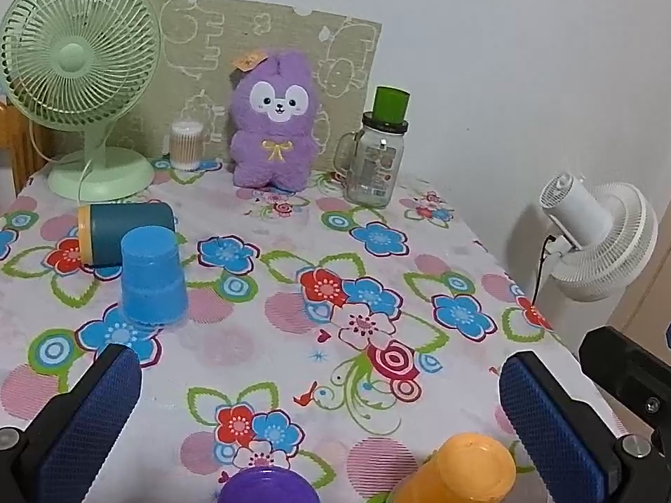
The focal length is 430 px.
1. If the white fan at (608, 226) slid into the green fan at (78, 45), which way would the green fan at (78, 45) get knocked from the camera's view, left or right?
(A) right (B) left
B
2. After a horizontal mirror of the image, is the green fan at (78, 45) found to the right or left of the purple plush at (273, 106)?
(A) left (B) right
B
3. Suppose a sound pulse were emitted from the camera. Which would it hit sooner, the green fan at (78, 45) or the white fan at (608, 226)?
(A) the green fan (B) the white fan
A
4. Which way should I push the white fan at (608, 226) to get it farther from the purple plush at (273, 106): right or left, from the camera's view?
(A) right (B) left
A
5. If a grayscale depth render shows close things white and distant things black, which would be whiter, the green fan at (78, 45) or the white fan at (608, 226)?
(A) the white fan (B) the green fan
B
6. Trimming the picture strip by strip from its top, does the green fan at (78, 45) survive longer than the white fan at (608, 226)?
(A) yes (B) no
B
